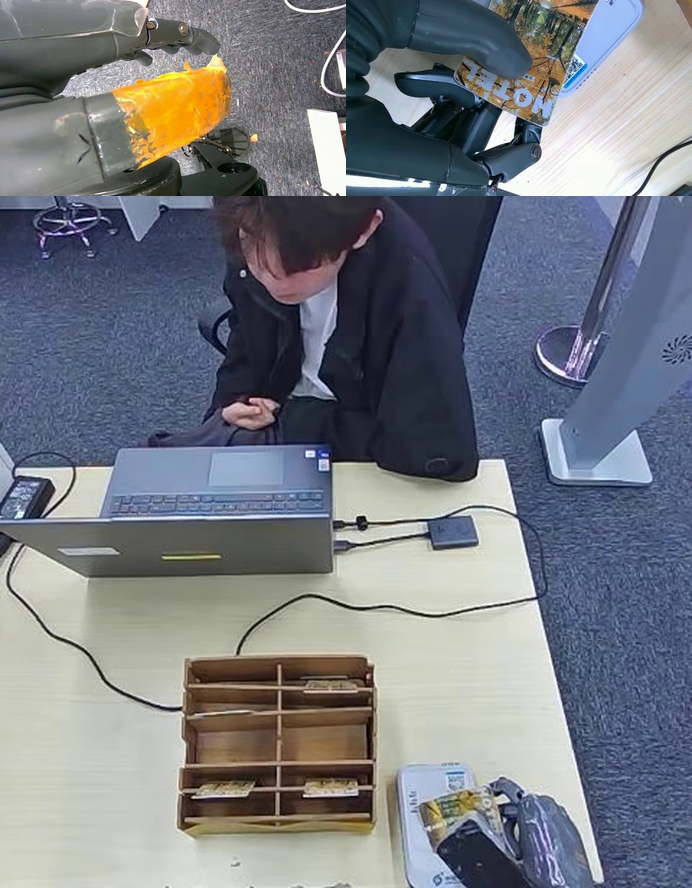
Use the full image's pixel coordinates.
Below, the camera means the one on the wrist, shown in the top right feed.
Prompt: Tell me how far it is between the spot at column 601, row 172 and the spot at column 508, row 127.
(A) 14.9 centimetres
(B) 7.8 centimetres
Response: (A)

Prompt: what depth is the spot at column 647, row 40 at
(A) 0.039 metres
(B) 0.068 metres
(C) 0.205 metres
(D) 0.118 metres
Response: (C)

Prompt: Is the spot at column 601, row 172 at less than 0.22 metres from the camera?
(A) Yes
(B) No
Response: (B)

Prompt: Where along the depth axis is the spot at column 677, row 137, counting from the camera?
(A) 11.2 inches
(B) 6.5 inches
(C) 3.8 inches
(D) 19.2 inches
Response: (A)

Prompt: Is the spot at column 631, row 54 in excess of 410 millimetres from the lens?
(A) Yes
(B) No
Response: (B)

